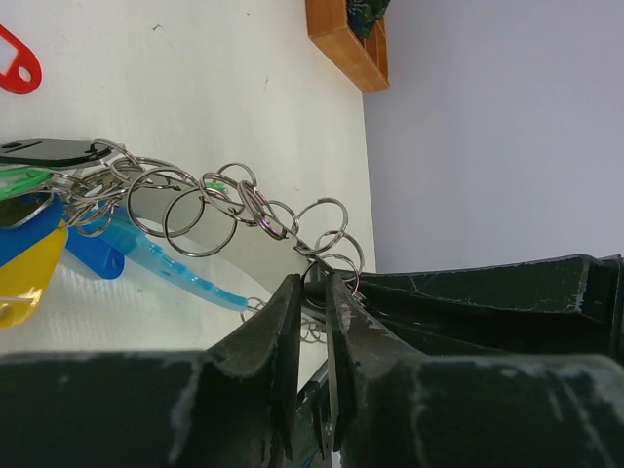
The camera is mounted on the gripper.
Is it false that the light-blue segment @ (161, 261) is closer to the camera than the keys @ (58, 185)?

yes

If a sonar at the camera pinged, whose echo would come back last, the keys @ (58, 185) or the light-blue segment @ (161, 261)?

the light-blue segment

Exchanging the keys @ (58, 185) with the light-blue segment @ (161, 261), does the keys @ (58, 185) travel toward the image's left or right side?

right

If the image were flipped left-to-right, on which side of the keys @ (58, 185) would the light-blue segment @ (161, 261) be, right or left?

left

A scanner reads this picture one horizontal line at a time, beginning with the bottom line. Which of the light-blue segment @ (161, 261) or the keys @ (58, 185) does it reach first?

the light-blue segment

